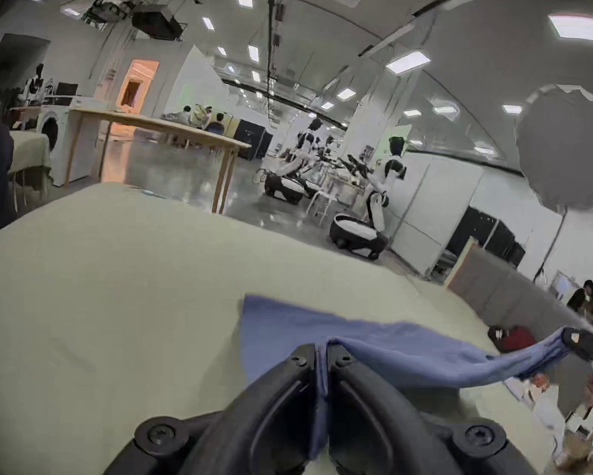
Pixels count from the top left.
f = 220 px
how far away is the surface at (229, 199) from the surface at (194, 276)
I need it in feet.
8.3 feet
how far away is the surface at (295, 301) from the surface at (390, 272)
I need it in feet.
2.3 feet
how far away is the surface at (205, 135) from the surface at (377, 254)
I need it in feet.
7.5 feet
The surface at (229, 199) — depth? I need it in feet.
9.4 feet
